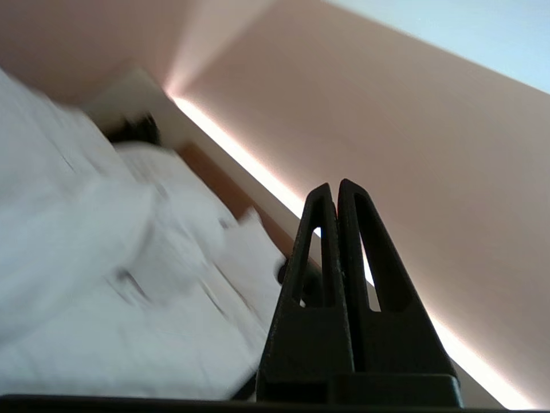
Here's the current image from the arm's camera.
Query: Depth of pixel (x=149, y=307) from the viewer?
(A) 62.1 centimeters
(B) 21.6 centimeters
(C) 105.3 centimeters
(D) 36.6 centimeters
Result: (C)
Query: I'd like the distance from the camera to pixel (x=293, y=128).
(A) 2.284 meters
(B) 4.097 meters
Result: (A)
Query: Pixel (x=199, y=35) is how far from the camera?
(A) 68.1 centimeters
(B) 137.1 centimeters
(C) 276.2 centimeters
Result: (C)
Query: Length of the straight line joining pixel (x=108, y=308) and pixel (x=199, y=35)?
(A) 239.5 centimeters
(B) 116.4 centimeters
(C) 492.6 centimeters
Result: (A)
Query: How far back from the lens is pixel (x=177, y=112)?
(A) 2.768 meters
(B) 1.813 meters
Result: (A)
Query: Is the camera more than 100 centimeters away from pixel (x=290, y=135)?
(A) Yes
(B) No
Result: (A)
